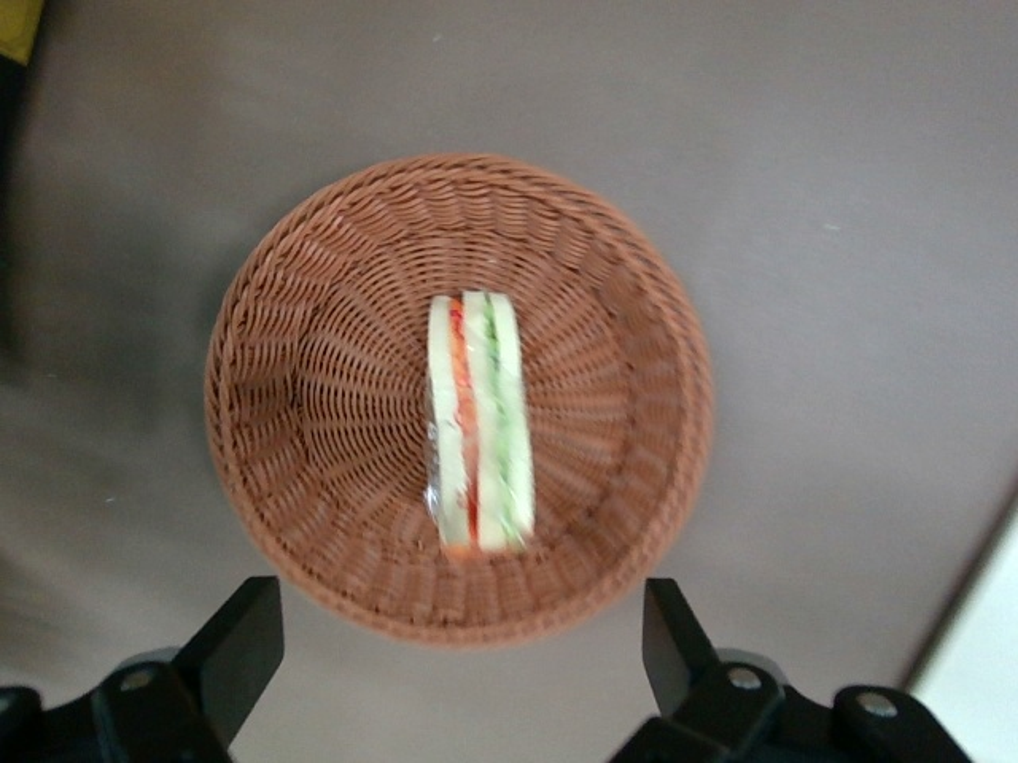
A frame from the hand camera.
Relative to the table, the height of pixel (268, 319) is 3.2 cm.
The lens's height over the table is 39.8 cm.
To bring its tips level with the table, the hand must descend 24.8 cm.
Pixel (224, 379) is 5.3 cm above the table.
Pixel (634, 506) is 3.5 cm above the table.
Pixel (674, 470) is 5.2 cm above the table.
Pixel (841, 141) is 0.0 cm above the table.
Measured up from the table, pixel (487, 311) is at 4.1 cm.
